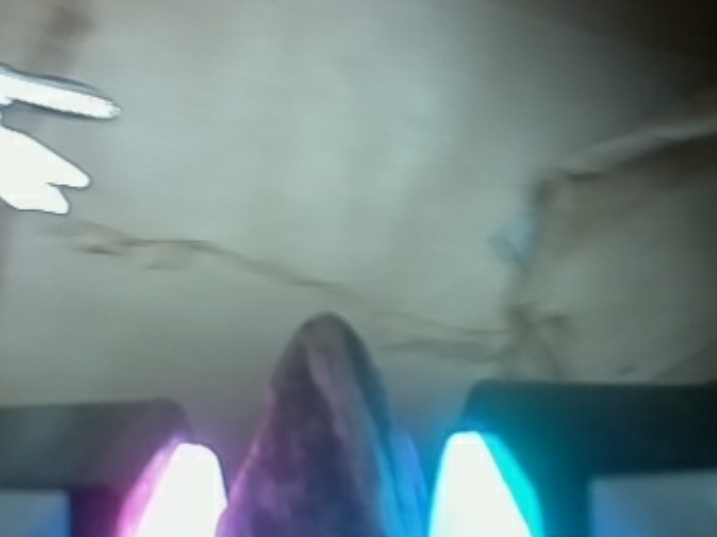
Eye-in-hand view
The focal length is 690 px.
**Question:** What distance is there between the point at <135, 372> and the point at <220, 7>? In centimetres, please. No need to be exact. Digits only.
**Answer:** 7

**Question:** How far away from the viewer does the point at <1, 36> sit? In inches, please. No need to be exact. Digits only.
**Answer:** 5

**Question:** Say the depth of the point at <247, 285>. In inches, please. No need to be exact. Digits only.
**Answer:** 5

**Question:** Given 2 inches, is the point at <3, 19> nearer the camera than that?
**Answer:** Nope

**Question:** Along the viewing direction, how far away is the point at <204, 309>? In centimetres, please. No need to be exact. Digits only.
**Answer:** 13

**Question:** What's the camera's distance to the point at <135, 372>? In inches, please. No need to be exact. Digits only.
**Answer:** 5

